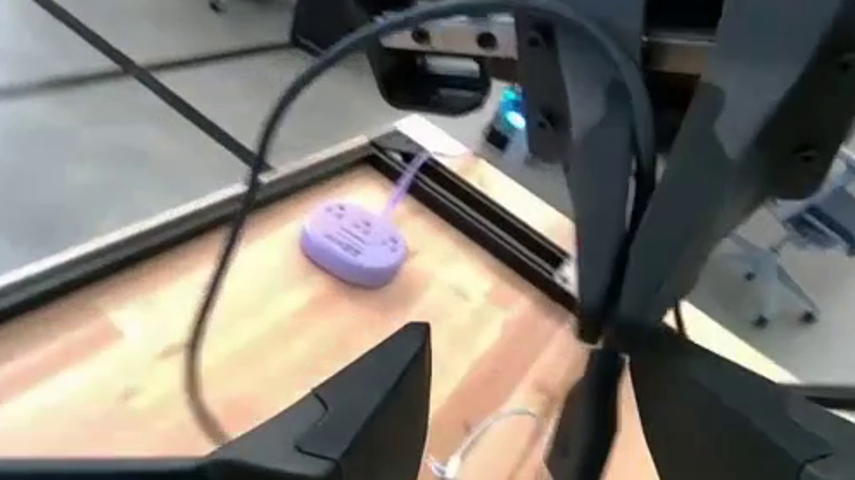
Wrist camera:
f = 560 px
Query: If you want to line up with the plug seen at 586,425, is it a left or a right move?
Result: Should be right.
